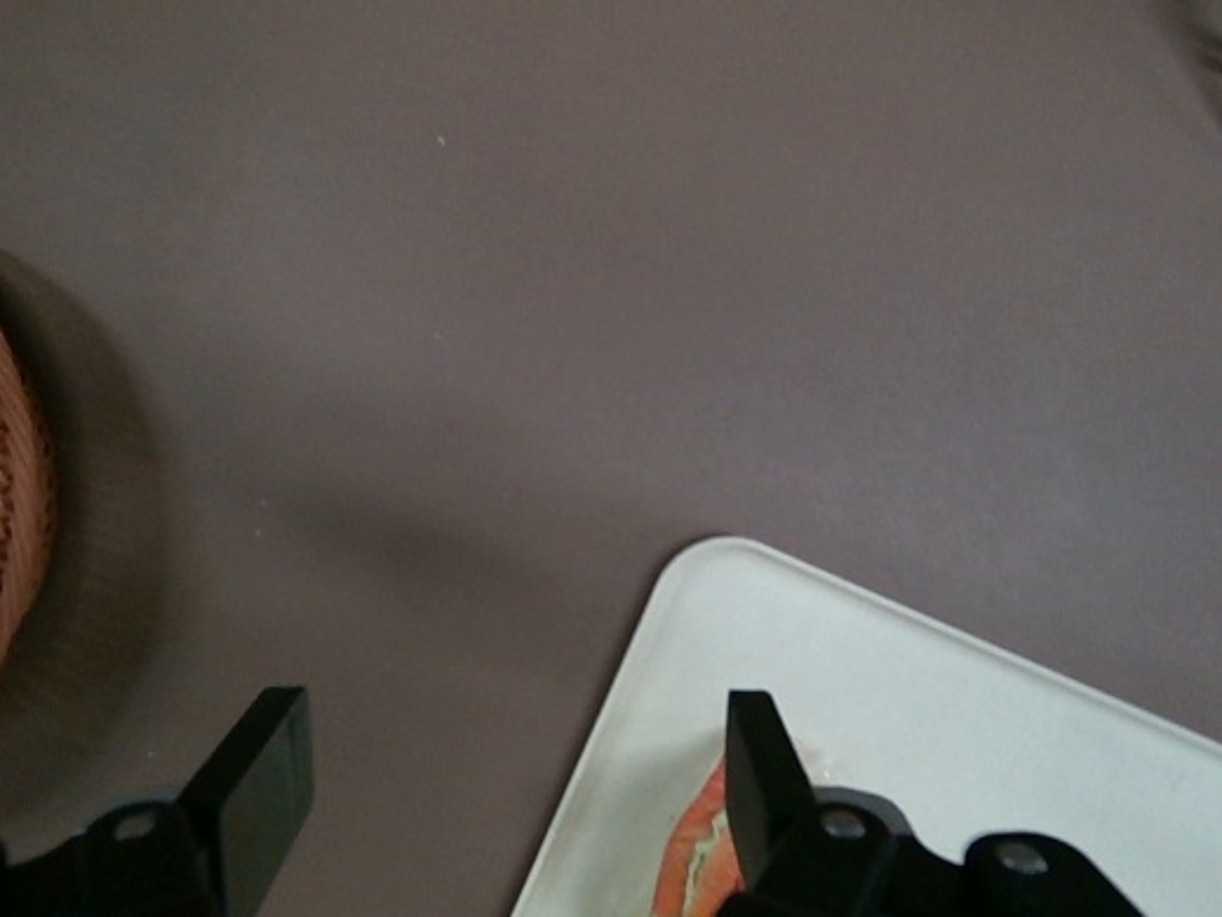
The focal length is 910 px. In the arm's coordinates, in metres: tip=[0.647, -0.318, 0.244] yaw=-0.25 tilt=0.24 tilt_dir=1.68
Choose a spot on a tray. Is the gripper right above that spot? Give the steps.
Tray: pixel (959, 720)
Spot straight below the gripper: (609, 579)
Gap right in the image ≈ 0.148 m
Gap up in the image ≈ -0.059 m
Image right, in the arm's axes = (cos(yaw), sin(yaw)) = (cos(-0.25), sin(-0.25)) = (0.969, -0.247)
Image up, in the arm's axes = (-sin(yaw), cos(yaw)) = (0.247, 0.969)
Move = gap right × image right + gap up × image up = 0.148 × (0.969, -0.247) + (-0.059) × (0.247, 0.969) = (0.129, -0.094) m
Goal = tip + move = (0.647, -0.318) + (0.129, -0.094) = (0.776, -0.412) m
Distance to move = √(0.129² + (-0.094)²) = 0.160 m
Lined up (within 0.02 m)? 0.160 ≥ 0.02, so no
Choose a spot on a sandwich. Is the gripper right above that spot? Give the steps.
Sandwich: pixel (701, 875)
Spot straight below the gripper: (609, 579)
Gap right in the image ≈ 0.036 m
Gap up in the image ≈ -0.094 m
Image right, in the arm's axes = (cos(yaw), sin(yaw)) = (cos(-0.25), sin(-0.25)) = (0.969, -0.247)
Image up, in the arm's axes = (-sin(yaw), cos(yaw)) = (0.247, 0.969)
Move = gap right × image right + gap up × image up = 0.036 × (0.969, -0.247) + (-0.094) × (0.247, 0.969) = (0.012, -0.100) m
Goal = tip + move = (0.647, -0.318) + (0.012, -0.100) = (0.659, -0.418) m
Distance to move = √(0.012² + (-0.100)²) = 0.101 m
Lined up (within 0.02 m)? 0.101 ≥ 0.02, so no
